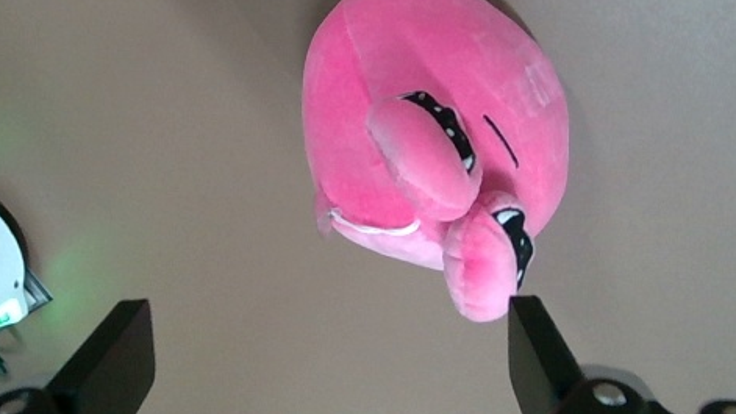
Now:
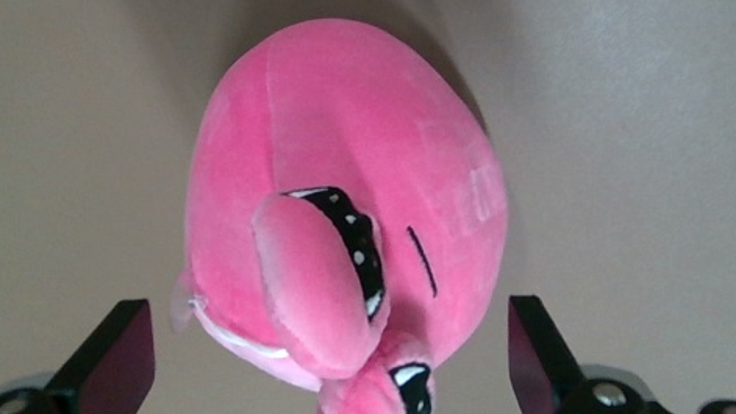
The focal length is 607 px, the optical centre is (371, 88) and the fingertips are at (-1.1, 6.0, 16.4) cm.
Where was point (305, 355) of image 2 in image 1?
[427, 200]
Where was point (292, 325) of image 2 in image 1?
[413, 179]
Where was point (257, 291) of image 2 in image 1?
[379, 185]
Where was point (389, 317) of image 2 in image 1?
[483, 178]
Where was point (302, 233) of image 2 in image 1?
[404, 117]
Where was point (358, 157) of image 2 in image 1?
[433, 69]
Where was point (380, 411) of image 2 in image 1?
[491, 241]
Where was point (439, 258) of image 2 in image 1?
[514, 136]
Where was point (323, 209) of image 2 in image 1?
[416, 102]
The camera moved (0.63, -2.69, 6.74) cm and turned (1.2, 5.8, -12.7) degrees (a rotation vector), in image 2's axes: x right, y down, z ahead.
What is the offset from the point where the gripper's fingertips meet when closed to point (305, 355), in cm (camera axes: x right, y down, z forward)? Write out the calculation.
In image 1: (427, 200)
Lens distortion: small
Corrected for the turn = (427, 200) rotated by (-1.2, -5.8, 12.7) degrees = (339, 216)
Disparity in y = 216 − 355 = -139 px
Pixels from centre = 216 − 88 = 128 px
Depth = (focal length × move down − pixels from centre × move ahead) / disparity = (607 × (-2.69) − 128 × 6.74) / (-139) = (-1632.83 − 862.72) / (-139) = -2495.55 / (-139) = 18.0 cm
Right of the camera = (x − centre x) × depth / focal length = (305 − 371) × 18.0 / 607 = -2.0 cm
Down from the camera = (y − centre y) × depth / focal length = (355 − 88) × 18.0 / 607 = 7.9 cm
Offset = (right, down, depth) − fingertips = (-2.0, 7.9, 18.0) − (-1.1, 6.0, 16.4) = (-0.9, 1.9, 1.6) cm
Between the fingers? no
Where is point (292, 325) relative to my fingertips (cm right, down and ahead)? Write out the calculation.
In image 1: (413, 179)
Lens distortion: small
Corrected for the turn = (413, 179) rotated by (-1.2, -5.8, 12.7) degrees = (330, 192)
Disparity in y = 192 − 325 = -133 px
Pixels from centre = 192 − 88 = 104 px
Depth = (focal length × move down − pixels from centre × move ahead) / disparity = (607 × (-2.69) − 104 × 6.74) / (-133) = (-1632.83 − 700.96) / (-133) = -2333.79 / (-133) = 17.5 cm
Right of the camera = (x − centre x) × depth / focal length = (292 − 371) × 17.5 / 607 = -2.3 cm
Down from the camera = (y − centre y) × depth / focal length = (325 − 88) × 17.5 / 607 = 6.8 cm
Offset = (right, down, depth) − fingertips = (-2.3, 6.8, 17.5) − (-1.1, 6.0, 16.4) = (-1.2, 0.8, 1.1) cm
Between the fingers? maybe
